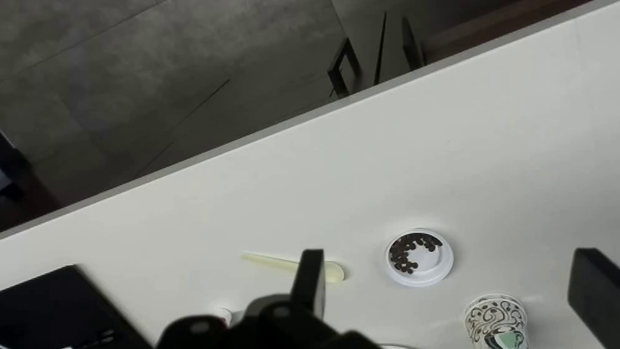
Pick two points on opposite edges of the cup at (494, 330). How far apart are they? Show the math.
True size ≈ 8.3 cm
Opposite edges: (467, 333), (526, 327)
Apparent size = √((526 - 467)² + (333 - 327)²) = 59 px
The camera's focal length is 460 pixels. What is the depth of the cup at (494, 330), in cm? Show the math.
Depth = focal length × true size / apparent size = 460 × 8.3 / 59 = 64.7 cm
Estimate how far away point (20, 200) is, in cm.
202.5
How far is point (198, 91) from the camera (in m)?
2.030
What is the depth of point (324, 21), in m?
1.849
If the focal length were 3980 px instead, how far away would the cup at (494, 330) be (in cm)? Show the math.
Depth = focal length × true size / apparent size = 3980 × 8.3 / 59 = 559.9 cm
